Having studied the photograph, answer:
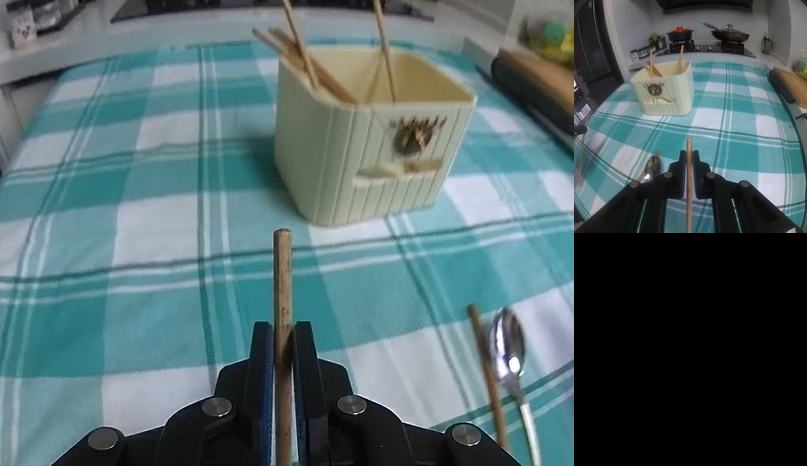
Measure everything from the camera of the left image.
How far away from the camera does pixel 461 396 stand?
22.8cm

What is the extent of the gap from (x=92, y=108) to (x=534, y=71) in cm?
76.9

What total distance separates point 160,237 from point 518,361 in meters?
0.318

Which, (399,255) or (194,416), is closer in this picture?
(194,416)

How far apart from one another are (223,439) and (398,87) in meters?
0.394

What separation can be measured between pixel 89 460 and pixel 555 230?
476mm

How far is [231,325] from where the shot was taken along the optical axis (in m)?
0.261

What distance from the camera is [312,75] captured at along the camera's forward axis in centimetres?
30.9

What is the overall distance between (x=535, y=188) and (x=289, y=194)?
33.0cm

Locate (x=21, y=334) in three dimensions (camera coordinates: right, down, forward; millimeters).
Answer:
(-213, 81, 232)

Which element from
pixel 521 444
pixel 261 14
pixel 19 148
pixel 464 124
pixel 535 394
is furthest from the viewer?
pixel 261 14

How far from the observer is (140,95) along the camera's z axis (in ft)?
1.607

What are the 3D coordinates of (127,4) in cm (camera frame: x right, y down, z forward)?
(-37.9, -55.3, 70.4)

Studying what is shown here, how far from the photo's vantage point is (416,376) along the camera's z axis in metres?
0.241

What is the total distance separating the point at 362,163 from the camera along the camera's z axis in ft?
0.941

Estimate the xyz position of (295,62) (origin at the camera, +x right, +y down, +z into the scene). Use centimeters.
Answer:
(0.8, -15.2, 30.5)

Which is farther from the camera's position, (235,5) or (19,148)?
(235,5)

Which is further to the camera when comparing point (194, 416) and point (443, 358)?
point (443, 358)

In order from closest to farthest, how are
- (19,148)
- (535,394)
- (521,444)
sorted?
(521,444) < (535,394) < (19,148)

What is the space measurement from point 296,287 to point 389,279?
0.078m

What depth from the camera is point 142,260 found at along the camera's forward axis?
0.294m

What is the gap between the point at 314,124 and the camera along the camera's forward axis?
27.2 cm

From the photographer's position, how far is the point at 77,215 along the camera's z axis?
32.2 centimetres
